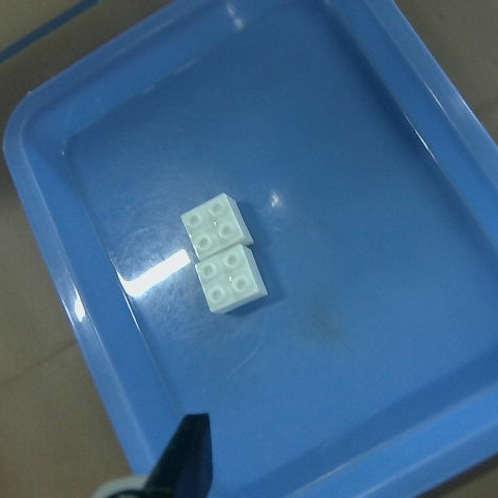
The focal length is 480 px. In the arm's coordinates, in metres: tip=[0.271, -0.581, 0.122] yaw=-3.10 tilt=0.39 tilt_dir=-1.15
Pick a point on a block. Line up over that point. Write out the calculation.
Block: pixel (228, 275)
Spot straight below the gripper: (375, 401)
Offset right in the picture ~ -0.082 m
Offset up in the picture ~ 0.073 m
Picture right, in the arm's axes = (cos(yaw), sin(yaw)) = (cos(-3.10), sin(-3.10)) = (-0.999, -0.042)
Picture up, in the arm's axes = (-sin(yaw), cos(yaw)) = (0.042, -0.999)
Move = offset right * picture right + offset up * picture up = -0.082 * (-0.999, -0.042) + 0.073 * (0.042, -0.999) = (0.085, -0.069) m
Target = tip + move = (0.271, -0.581) + (0.085, -0.069) = (0.356, -0.650) m
Distance to move = sqrt(0.085**2 + (-0.069)**2) = 0.109 m
Lined up before the move (within 0.02 m)? 0.109 >= 0.02, so no
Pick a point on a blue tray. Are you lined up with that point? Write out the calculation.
Blue tray: pixel (432, 306)
Spot straight below the gripper: (375, 401)
Offset right in the picture ~ 0.036 m
Offset up in the picture ~ 0.053 m
Picture right, in the arm's axes = (cos(yaw), sin(yaw)) = (cos(-3.10), sin(-3.10)) = (-0.999, -0.042)
Picture up, in the arm's axes = (-sin(yaw), cos(yaw)) = (0.042, -0.999)
Move = offset right * picture right + offset up * picture up = 0.036 * (-0.999, -0.042) + 0.053 * (0.042, -0.999) = (-0.034, -0.054) m
Target = tip + move = (0.271, -0.581) + (-0.034, -0.054) = (0.237, -0.635) m
Distance to move = sqrt((-0.034)**2 + (-0.054)**2) = 0.064 m
Lined up (within 0.02 m)? 0.064 >= 0.02, so no
